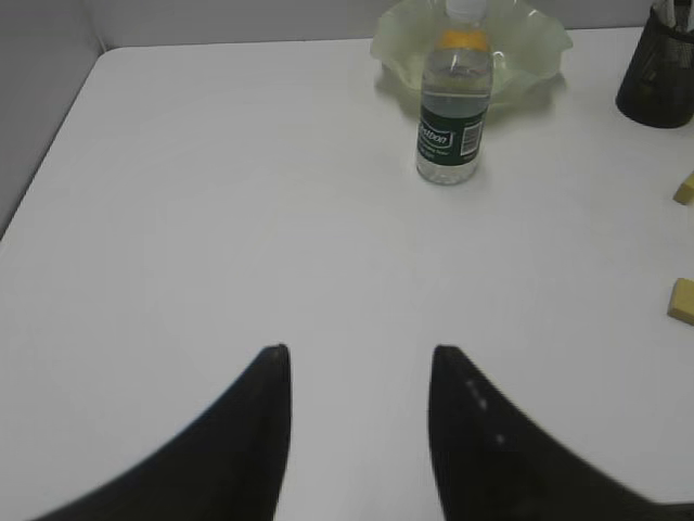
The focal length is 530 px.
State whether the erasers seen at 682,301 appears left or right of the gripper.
right

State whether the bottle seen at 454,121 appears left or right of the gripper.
right

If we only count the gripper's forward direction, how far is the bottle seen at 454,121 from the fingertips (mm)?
about 356 mm

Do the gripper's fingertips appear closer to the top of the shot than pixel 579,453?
yes

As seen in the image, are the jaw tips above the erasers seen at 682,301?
no

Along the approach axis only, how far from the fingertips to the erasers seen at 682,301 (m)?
about 0.258 m

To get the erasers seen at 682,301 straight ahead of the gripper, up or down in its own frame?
down

